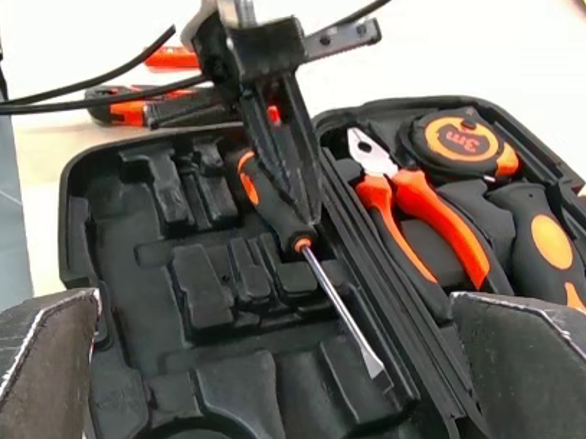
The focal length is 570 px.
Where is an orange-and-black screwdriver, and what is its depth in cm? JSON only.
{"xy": [294, 235], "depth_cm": 29.1}
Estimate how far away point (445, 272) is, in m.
0.29
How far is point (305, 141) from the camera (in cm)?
28.4
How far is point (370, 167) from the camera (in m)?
0.33
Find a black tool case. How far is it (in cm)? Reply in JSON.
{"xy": [223, 351], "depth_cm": 26.8}
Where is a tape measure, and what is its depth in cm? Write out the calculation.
Pixel: (454, 141)
Endpoints: (410, 139), (505, 143)
Span in the image = sqrt((505 - 410)^2 + (143 - 139)^2) = 95 px
Actual span ≈ 5.8 cm
Distance = focal length * actual span / span in the image = 570 * 5.8 / 95 = 34.8 cm
